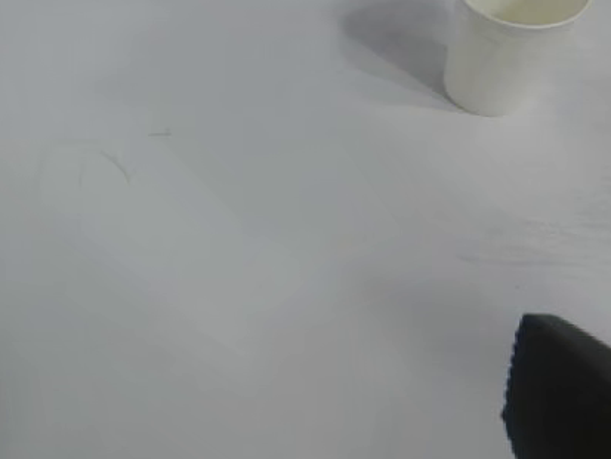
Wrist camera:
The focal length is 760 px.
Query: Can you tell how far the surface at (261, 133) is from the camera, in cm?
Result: About 47.8 cm from the camera.
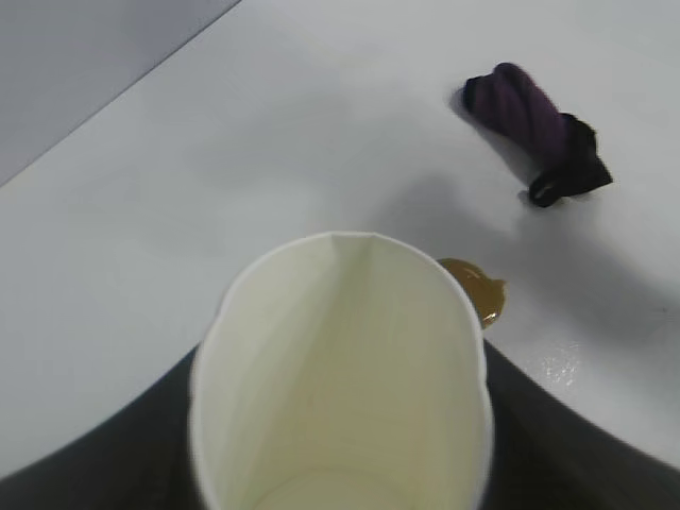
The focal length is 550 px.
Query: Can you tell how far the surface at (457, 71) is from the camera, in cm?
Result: About 40.4 cm from the camera.
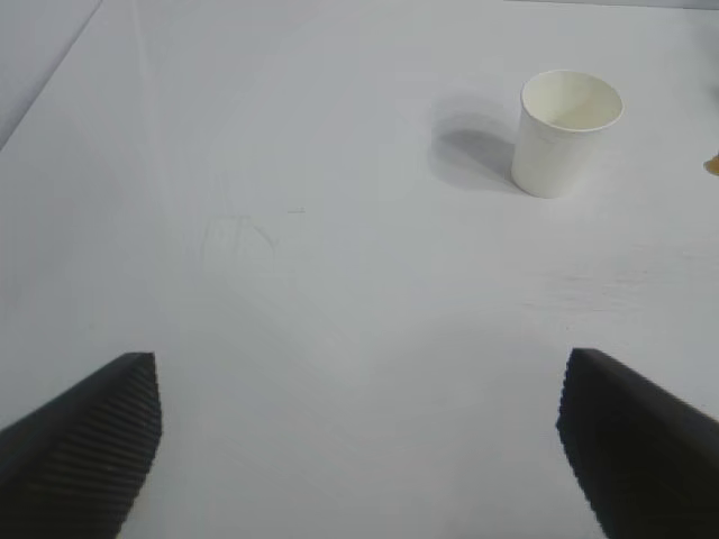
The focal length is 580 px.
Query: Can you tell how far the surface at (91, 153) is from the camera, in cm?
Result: About 52.2 cm from the camera.
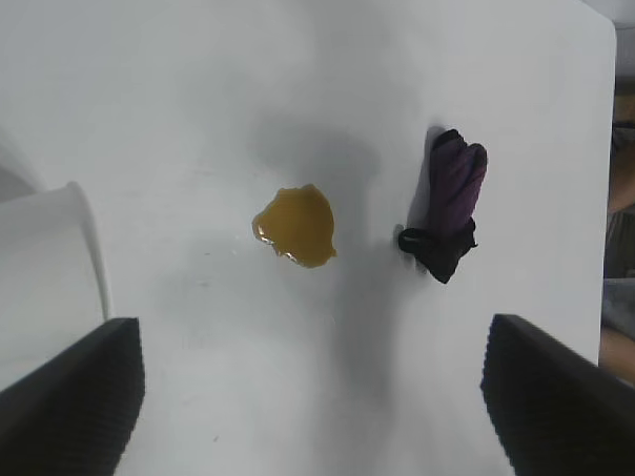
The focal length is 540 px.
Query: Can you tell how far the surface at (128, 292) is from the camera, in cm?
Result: About 27.7 cm from the camera.
